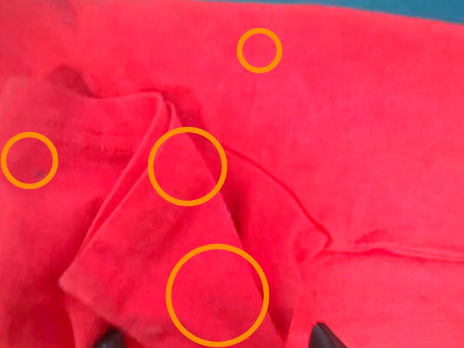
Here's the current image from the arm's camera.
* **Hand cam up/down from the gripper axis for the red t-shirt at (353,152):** up
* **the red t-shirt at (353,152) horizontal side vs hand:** right
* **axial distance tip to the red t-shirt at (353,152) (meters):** 0.037
